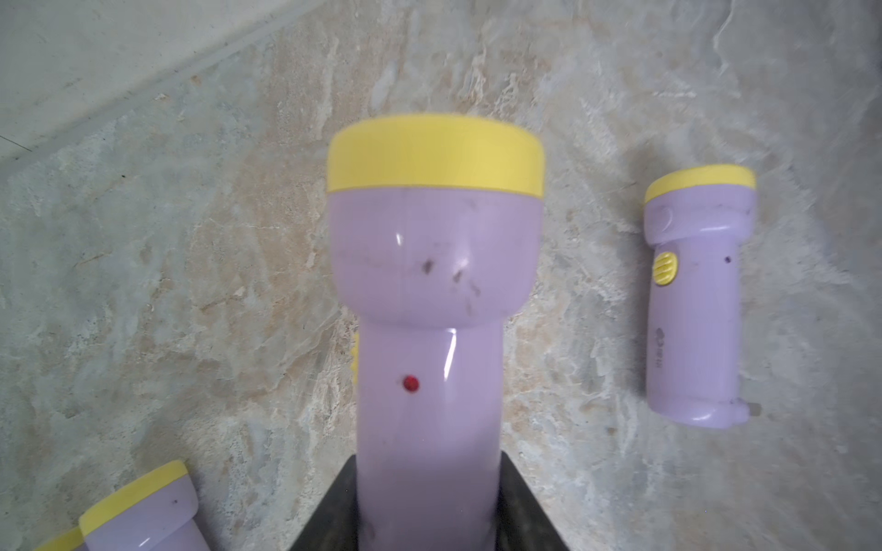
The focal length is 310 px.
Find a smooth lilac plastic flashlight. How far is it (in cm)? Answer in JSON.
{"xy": [699, 213], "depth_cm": 15.4}
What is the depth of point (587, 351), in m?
0.18
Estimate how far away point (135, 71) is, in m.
0.25
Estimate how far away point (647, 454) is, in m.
0.17
